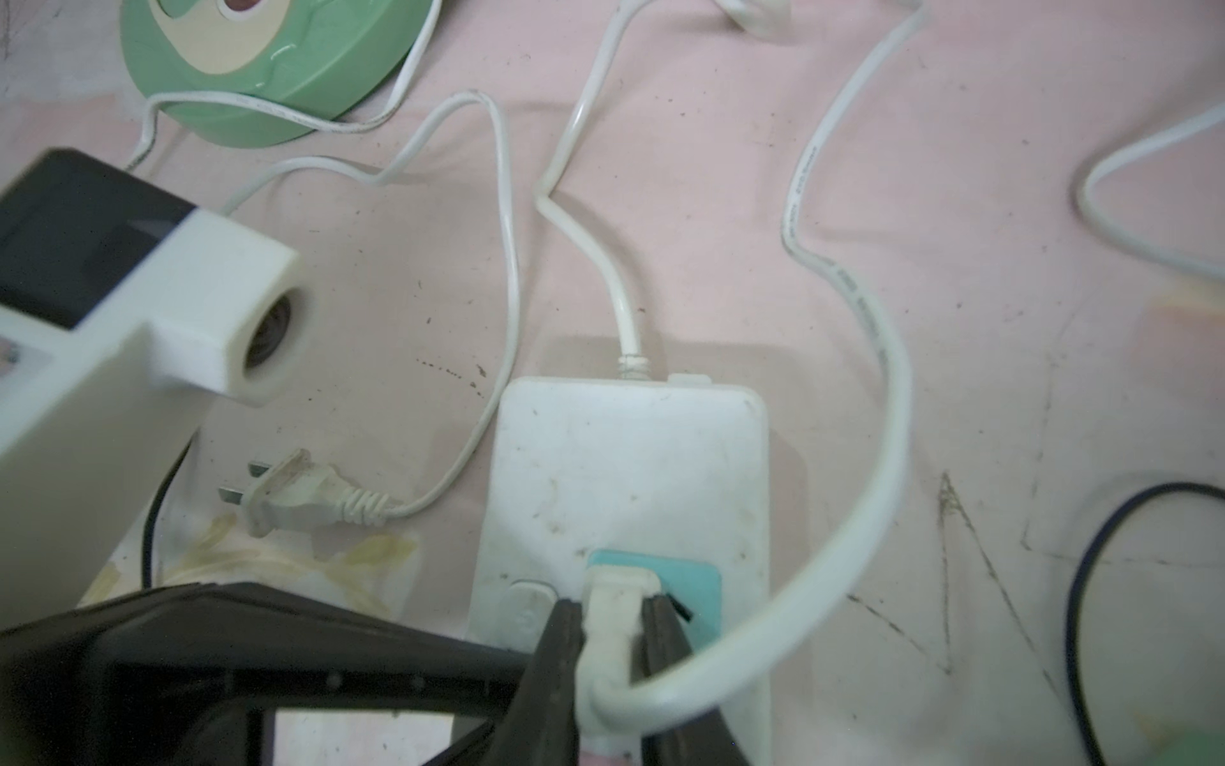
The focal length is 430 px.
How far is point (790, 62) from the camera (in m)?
0.172
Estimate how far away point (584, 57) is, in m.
0.194
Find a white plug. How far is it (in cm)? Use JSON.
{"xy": [300, 496], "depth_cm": 16.0}
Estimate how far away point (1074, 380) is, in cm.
12.6
